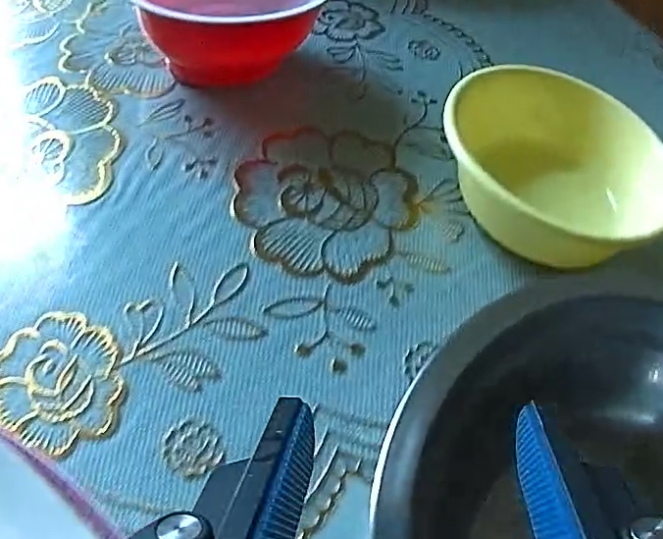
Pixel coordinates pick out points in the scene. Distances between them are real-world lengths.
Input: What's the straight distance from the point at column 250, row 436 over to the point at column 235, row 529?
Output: approx. 121 mm
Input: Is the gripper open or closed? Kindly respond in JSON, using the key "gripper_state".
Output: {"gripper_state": "open"}
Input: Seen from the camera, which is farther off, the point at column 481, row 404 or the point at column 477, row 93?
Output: the point at column 477, row 93
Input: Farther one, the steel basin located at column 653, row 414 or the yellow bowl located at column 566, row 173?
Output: the yellow bowl
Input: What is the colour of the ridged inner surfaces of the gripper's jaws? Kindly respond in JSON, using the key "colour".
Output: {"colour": "blue"}
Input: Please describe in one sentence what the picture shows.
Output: The picture shows a gripper with two jaws above a table covered with a floral-patterned cloth, on which several bowls and a dark, round metallic vessel are placed.
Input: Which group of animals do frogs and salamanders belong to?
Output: Frogs and salamanders are amphibians.
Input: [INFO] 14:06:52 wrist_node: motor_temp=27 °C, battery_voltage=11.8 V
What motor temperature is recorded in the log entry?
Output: The recorded motor temperature is 27 °C.
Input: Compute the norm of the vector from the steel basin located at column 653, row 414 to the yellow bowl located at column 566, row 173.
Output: approx. 143 mm
